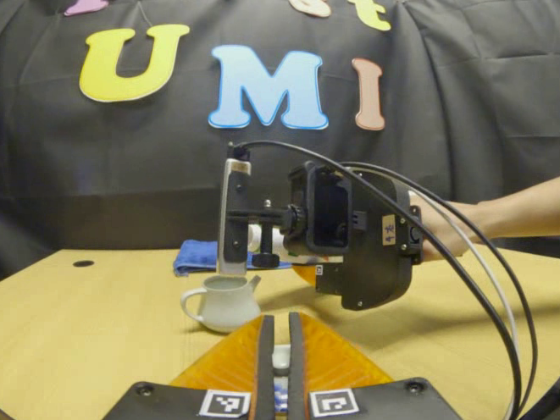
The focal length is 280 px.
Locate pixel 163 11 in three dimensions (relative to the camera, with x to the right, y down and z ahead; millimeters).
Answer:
(-409, -782, 631)

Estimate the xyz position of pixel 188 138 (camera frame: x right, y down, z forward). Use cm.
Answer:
(-26.2, -23.1, 71.9)

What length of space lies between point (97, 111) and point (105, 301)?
0.620m

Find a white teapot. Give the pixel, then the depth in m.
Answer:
[224, 301], 0.315 m

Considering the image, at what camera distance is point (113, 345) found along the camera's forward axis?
262 mm

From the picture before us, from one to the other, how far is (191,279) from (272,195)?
0.386 metres

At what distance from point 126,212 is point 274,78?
65.2 centimetres

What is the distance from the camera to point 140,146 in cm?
68.4

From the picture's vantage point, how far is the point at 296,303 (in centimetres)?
41.7

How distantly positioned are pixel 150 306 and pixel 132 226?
0.409 m

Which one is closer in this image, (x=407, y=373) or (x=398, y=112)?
(x=407, y=373)

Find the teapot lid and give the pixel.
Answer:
(281, 356)

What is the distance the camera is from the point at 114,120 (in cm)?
65.0

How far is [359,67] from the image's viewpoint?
33.60 inches

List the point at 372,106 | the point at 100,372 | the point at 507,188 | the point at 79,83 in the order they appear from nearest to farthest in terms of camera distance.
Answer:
the point at 100,372
the point at 79,83
the point at 507,188
the point at 372,106

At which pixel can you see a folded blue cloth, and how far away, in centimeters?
(196, 256), 58.5 centimeters

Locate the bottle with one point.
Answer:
(278, 240)

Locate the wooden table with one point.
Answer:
[71,337]

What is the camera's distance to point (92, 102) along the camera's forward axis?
0.617 metres

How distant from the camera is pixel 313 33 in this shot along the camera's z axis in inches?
31.01

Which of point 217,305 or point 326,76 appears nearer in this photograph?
point 217,305

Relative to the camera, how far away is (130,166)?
2.238 ft
